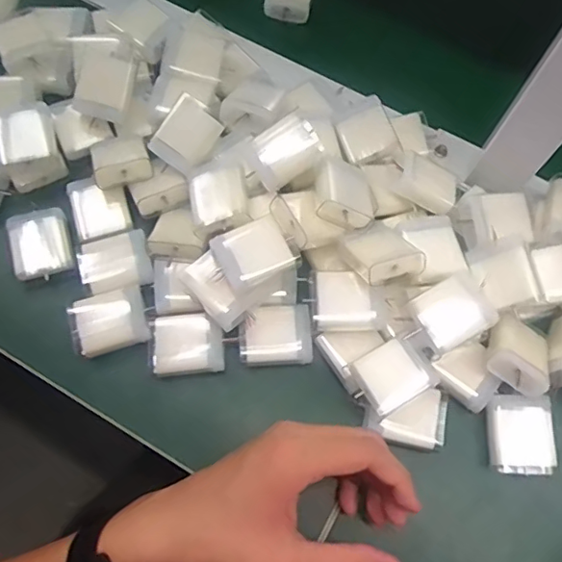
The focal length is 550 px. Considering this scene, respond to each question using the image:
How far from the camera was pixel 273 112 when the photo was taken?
428 millimetres

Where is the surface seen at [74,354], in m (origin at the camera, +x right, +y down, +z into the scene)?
(-0.147, 0.052, 0.388)

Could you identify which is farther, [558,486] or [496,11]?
[496,11]

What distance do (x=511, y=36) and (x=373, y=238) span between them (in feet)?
1.870

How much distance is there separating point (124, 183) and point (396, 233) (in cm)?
20.8

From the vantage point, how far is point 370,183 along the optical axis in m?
0.415

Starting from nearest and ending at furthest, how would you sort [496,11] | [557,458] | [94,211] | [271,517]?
[271,517]
[557,458]
[94,211]
[496,11]

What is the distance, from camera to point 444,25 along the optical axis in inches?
29.86

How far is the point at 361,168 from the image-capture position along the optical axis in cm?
41.8

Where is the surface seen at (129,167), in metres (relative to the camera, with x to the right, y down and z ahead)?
(-0.113, -0.084, 0.405)

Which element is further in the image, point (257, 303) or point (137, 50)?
point (137, 50)

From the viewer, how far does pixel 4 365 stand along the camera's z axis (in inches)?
46.02

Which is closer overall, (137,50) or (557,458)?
(557,458)

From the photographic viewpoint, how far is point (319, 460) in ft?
0.984

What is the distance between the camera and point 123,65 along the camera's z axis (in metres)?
0.426

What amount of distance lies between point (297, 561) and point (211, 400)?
127 millimetres

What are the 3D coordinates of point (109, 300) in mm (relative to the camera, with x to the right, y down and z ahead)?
(-126, 14, 399)

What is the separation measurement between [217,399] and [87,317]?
0.367 feet

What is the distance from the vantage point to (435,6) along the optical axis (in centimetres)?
73.9

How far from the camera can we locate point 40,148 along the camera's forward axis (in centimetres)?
41.5

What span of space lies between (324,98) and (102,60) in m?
0.179

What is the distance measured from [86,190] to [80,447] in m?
0.997

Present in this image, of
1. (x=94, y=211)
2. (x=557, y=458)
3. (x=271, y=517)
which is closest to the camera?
(x=271, y=517)
